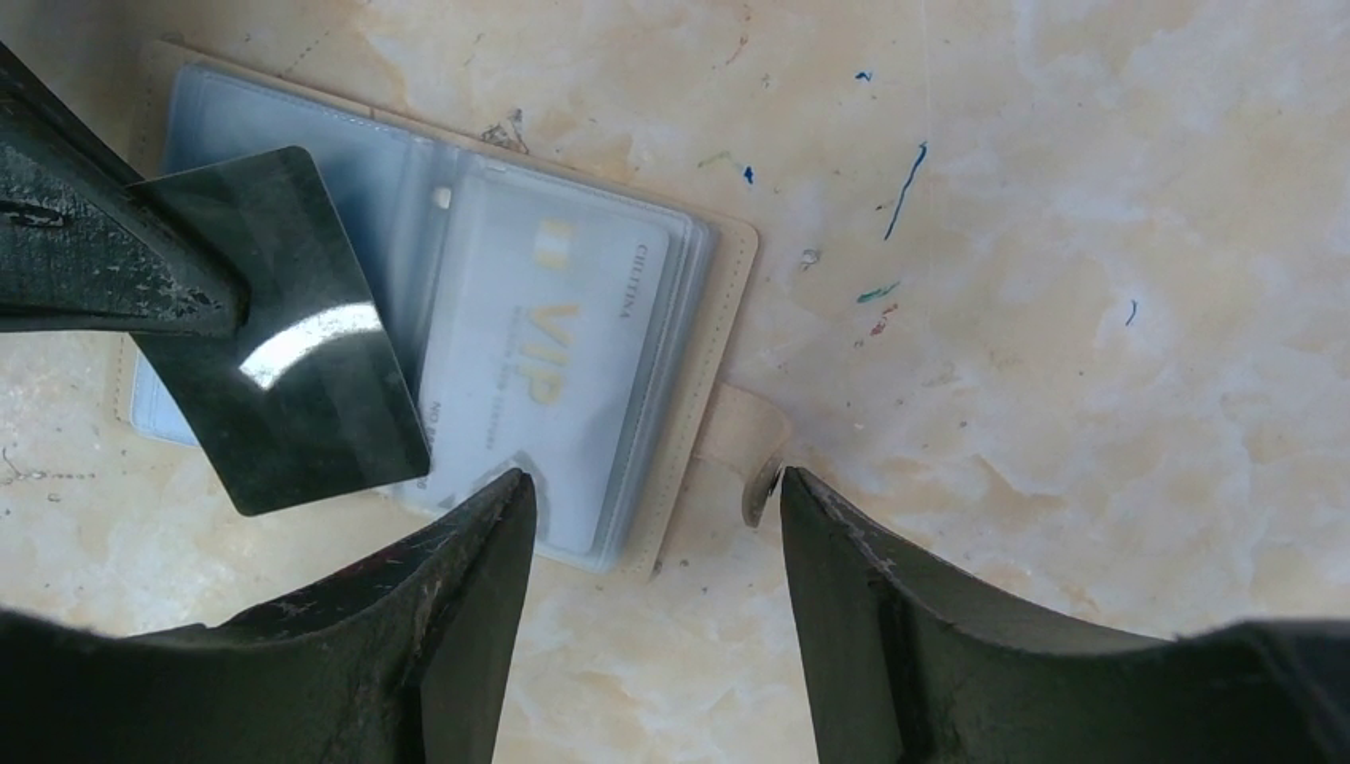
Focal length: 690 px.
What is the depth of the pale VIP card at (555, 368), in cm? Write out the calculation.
Physical size ≈ 5.4 cm
Edge pixels: (429, 336), (633, 389)
Size in the image = sqrt((633 - 429)^2 + (389 - 336)^2) = 211 px
Distance from the camera = focal length * physical size / size in the image = 690 * 5.4 / 211 = 17.7 cm
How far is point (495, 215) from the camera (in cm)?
16.6
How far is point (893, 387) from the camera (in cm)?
18.2
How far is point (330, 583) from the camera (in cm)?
8.4
